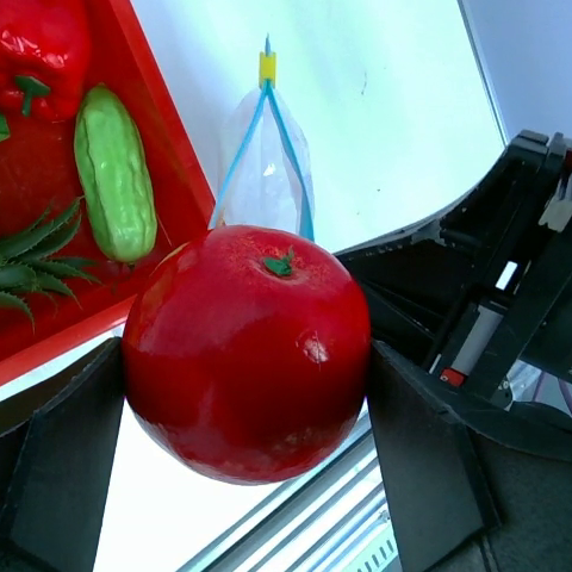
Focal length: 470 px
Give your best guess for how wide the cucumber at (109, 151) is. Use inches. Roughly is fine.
around 2 in
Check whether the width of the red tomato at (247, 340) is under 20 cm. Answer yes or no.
yes
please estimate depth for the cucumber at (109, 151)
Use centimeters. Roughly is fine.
around 32 cm
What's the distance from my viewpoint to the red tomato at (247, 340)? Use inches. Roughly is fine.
around 4 in
